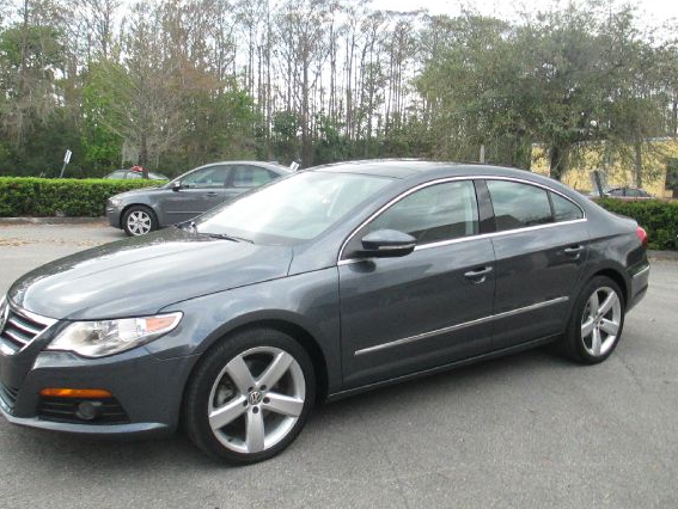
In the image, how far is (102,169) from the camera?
1526 inches

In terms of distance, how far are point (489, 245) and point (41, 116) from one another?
125 ft

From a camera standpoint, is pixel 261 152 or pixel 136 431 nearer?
pixel 136 431

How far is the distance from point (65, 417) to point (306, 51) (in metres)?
59.5

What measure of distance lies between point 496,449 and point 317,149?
55012 millimetres

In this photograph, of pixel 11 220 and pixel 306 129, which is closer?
pixel 11 220

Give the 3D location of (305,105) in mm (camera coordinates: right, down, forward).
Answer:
(-3136, -13957, 59363)

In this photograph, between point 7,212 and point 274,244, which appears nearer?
point 274,244

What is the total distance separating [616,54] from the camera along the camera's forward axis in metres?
14.3

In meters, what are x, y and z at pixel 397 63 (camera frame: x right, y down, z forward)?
(5.76, -18.74, 62.23)

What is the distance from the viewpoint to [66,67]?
138 ft

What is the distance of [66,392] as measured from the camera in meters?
2.75

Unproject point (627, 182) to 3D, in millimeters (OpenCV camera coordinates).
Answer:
(7495, -1881, 16419)

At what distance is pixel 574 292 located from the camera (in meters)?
4.50

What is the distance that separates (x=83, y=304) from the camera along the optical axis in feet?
9.41

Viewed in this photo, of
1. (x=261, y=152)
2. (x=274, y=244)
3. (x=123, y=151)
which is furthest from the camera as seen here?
(x=261, y=152)

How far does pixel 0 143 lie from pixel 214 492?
3711cm

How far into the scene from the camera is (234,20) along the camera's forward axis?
5594cm

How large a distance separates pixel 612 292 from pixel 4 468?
4.17m

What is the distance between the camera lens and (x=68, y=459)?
3086mm

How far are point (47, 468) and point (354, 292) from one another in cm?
172

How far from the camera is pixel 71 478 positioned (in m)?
2.91

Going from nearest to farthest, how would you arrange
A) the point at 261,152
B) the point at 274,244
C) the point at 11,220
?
the point at 274,244 → the point at 11,220 → the point at 261,152
